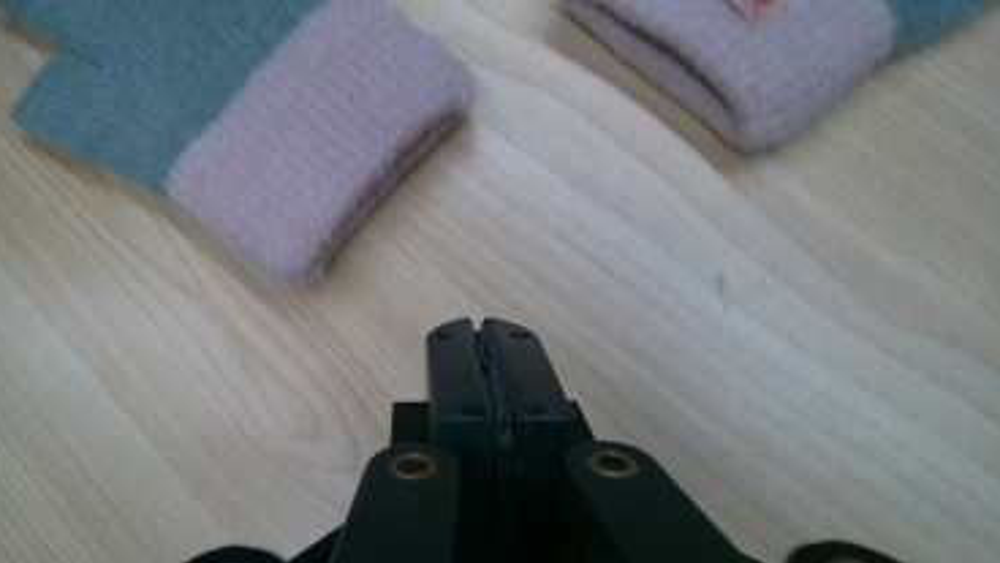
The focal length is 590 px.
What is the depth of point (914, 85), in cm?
16.3
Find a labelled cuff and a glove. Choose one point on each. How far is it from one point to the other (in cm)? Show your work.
Labelled cuff: at (354, 96), depth ≈ 16.0 cm
Glove: at (262, 104), depth ≈ 16.3 cm
Offset in the image plane ≈ 2.6 cm
Depth offset = 16.3 - 16.0 = 0.3 cm
Straight-line distance = √(offset in the image plane² + depth offset²) = √(2.6² + 0.3²) = 2.6 cm
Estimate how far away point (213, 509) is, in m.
0.157
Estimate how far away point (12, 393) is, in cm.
17.1
